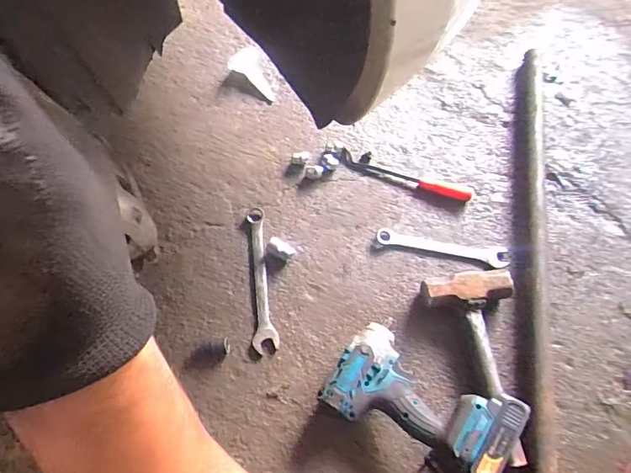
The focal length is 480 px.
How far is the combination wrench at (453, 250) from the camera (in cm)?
77.3
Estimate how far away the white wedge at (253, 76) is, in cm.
89.7
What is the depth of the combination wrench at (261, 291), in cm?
74.7
